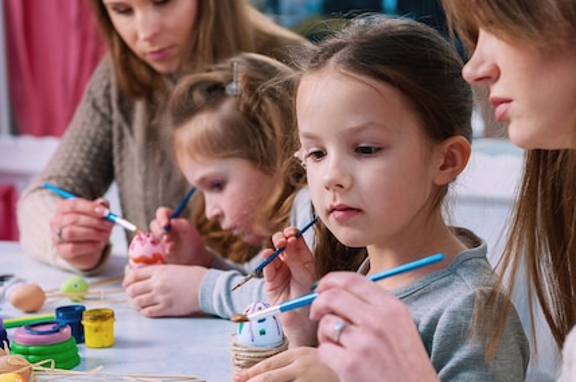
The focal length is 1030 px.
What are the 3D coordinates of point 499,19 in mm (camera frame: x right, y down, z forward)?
(192, -155, 933)

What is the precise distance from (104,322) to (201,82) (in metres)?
0.65

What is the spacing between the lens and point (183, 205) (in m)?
1.94

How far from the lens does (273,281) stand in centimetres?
144

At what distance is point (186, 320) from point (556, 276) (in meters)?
0.63

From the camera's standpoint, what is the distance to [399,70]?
1.31 metres

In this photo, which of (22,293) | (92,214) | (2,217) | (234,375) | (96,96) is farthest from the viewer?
(2,217)

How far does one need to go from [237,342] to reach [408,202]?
28 cm

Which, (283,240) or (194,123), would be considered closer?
(283,240)

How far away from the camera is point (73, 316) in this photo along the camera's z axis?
58.0 inches

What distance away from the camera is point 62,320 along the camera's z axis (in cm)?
147

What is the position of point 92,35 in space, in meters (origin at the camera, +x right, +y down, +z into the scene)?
(-0.69, -0.54, 3.62)

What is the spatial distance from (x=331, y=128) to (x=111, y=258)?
38.5 inches

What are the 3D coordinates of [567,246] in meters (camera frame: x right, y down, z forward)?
(0.32, 0.06, 1.18)

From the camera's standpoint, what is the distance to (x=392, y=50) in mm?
1323

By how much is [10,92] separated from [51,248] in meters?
1.92

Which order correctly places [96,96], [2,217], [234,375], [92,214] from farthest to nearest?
[2,217] > [96,96] > [92,214] > [234,375]

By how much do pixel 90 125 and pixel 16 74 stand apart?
1499 millimetres

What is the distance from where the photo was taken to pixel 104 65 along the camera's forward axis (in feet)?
7.98

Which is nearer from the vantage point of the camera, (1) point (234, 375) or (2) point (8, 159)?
(1) point (234, 375)

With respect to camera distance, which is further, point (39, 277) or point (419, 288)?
point (39, 277)

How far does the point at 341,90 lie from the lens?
1.31 meters

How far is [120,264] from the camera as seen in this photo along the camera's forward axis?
6.86ft
